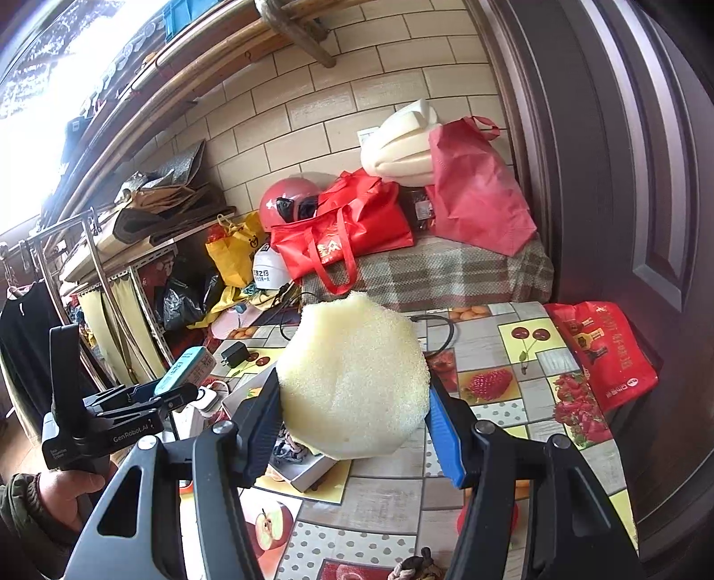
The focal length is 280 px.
depth to the box (centimetres) ... 32.1
the pale yellow foam sponge width (centimetres) ... 6.0
distance the box at column 312, row 473 to the blue pack at column 185, row 364 (centimetres) ... 22.1
nearer the camera, the blue pack or the pale yellow foam sponge ... pale yellow foam sponge
